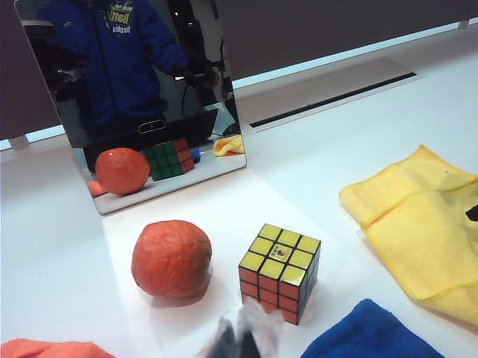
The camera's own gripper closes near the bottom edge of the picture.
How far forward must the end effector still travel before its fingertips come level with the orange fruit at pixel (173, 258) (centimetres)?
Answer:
About 18.6 cm
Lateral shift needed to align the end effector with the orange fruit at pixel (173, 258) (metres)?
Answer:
Left by 0.076 m
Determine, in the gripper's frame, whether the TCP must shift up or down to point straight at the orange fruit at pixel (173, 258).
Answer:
Down
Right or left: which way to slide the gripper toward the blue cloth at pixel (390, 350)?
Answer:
Right
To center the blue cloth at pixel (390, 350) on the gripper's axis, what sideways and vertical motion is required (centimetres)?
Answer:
Right by 10.1 cm, down by 17.6 cm
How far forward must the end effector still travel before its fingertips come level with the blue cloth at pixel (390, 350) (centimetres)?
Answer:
About 14.0 cm
